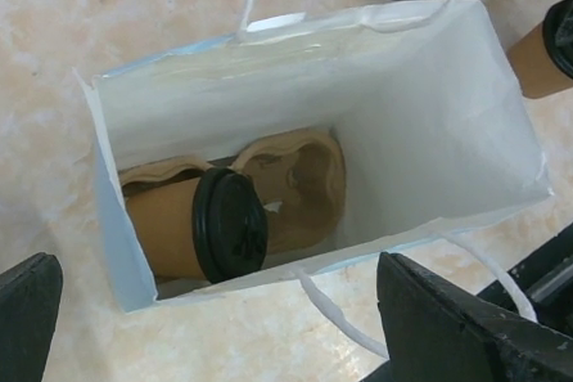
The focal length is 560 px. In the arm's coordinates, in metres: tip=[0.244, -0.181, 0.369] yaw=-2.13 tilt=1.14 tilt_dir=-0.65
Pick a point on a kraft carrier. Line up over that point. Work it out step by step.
Kraft carrier: at (307, 176)
Where the gripper would land: (138, 322)
Error right in the picture ≈ 0.145 m
Error up in the picture ≈ 0.128 m
Picture right, in the arm's axes = (cos(yaw), sin(yaw)) = (cos(-2.13), sin(-2.13)) = (-0.531, -0.848)
Picture up, in the arm's axes = (-sin(yaw), cos(yaw)) = (0.848, -0.531)
Move = error right * picture right + error up * picture up = 0.145 * (-0.531, -0.848) + 0.128 * (0.848, -0.531) = (0.032, -0.191) m
New position = tip + move = (0.244, -0.181) + (0.032, -0.191) = (0.276, -0.372) m
Distance to move = sqrt(0.032^2 + (-0.191)^2) = 0.194 m
Lined up already (within 0.02 m)? 0.194 >= 0.02, so no
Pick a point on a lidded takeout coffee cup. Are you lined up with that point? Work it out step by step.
Lidded takeout coffee cup: at (197, 224)
Where the gripper would land: (138, 322)
Error right in the picture ≈ 0.031 m
Error up in the picture ≈ 0.060 m
Picture right, in the arm's axes = (cos(yaw), sin(yaw)) = (cos(-2.13), sin(-2.13)) = (-0.531, -0.848)
Picture up, in the arm's axes = (-sin(yaw), cos(yaw)) = (0.848, -0.531)
Move = error right * picture right + error up * picture up = 0.031 * (-0.531, -0.848) + 0.060 * (0.848, -0.531) = (0.034, -0.058) m
New position = tip + move = (0.244, -0.181) + (0.034, -0.058) = (0.278, -0.239) m
Distance to move = sqrt(0.034^2 + (-0.058)^2) = 0.067 m
Lined up (within 0.02 m)? 0.067 >= 0.02, so no
